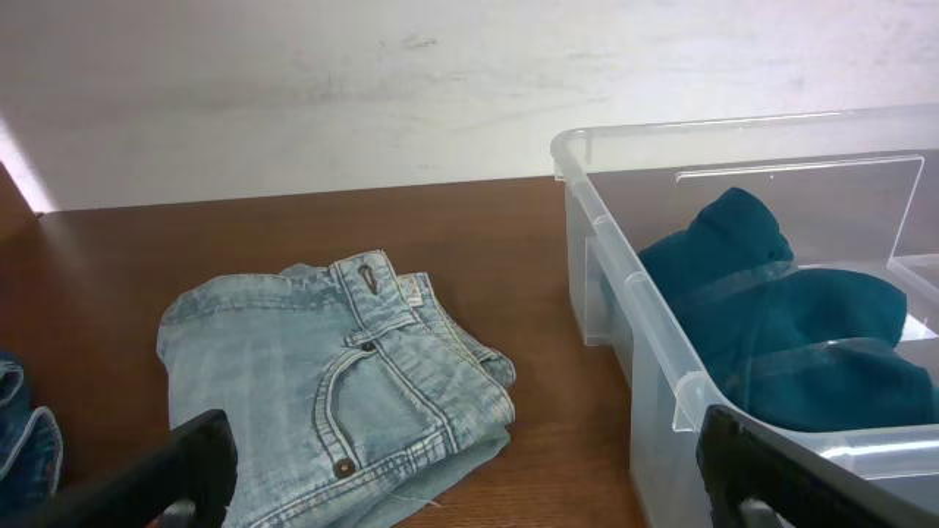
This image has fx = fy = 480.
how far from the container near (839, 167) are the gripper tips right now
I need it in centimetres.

Estimated at 39.8cm.

